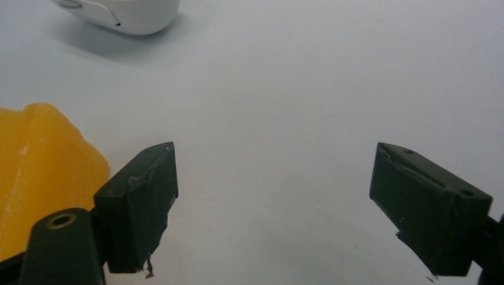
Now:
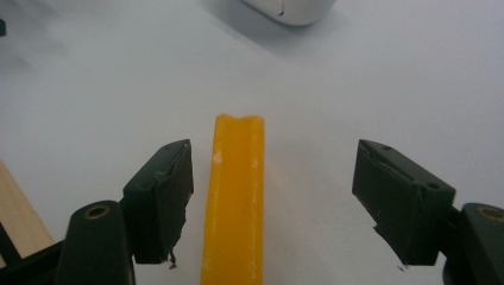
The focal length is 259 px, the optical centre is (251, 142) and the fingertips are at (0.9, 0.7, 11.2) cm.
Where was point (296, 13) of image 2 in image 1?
[137, 22]
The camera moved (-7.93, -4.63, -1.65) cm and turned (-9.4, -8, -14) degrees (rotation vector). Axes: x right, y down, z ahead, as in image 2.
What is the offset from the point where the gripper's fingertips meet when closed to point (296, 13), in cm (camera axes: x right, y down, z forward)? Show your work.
Same point in image 1: (137, 22)
Lens distortion: small
Without the rotation = (137, 22) rotated by (9.4, 8, 14) degrees = (207, -49)
Disparity in x = 207 - 296 = -89 px
Pixels from centre = 207 - 251 = -44 px
Depth = (focal length · move right - pixels from centre · move ahead) / disparity = (259 · (-7.93) - (-44) · (-1.65)) / (-89) = (-2053.87 - 72.6) / (-89) = -2126.47 / (-89) = 23.9 cm
Right of the camera = (x - centre x) · depth / focal length = (296 - 251) · 23.9 / 259 = 4.2 cm
Down from the camera = (y - centre y) · depth / focal length = (13 - 142) · 23.9 / 259 = -11.9 cm
From the fingertips = (right, down, depth) - fingertips = (4.2, -11.9, 23.9) - (0.9, 0.7, 11.2) = (3.3, -12.6, 12.7) cm
If I closed now, would that point be between the fingertips? no
